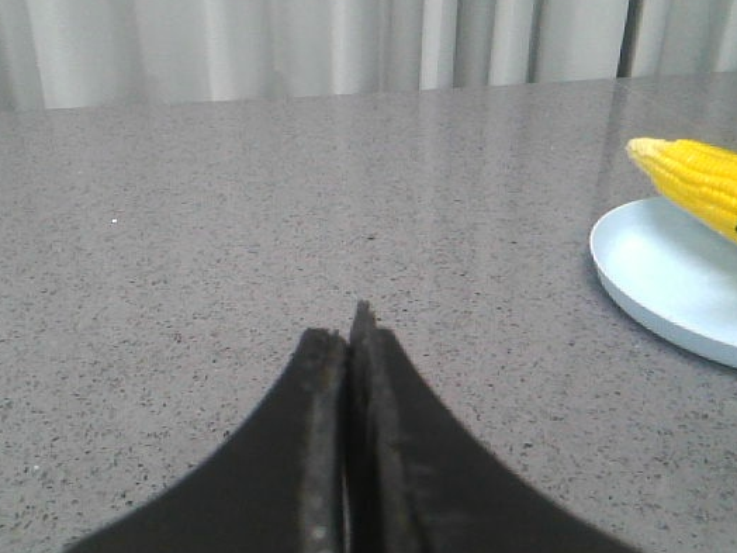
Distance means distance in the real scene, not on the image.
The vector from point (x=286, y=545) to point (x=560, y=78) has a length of 84.6 centimetres.
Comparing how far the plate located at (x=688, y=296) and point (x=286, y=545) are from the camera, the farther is the plate located at (x=688, y=296).
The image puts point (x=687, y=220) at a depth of 48.9 centimetres.
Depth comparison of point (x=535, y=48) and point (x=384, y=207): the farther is point (x=535, y=48).
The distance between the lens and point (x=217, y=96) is 74.2 centimetres.
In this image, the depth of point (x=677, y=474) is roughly 30.5 centimetres.
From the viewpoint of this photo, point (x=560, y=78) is 82.9 centimetres away.
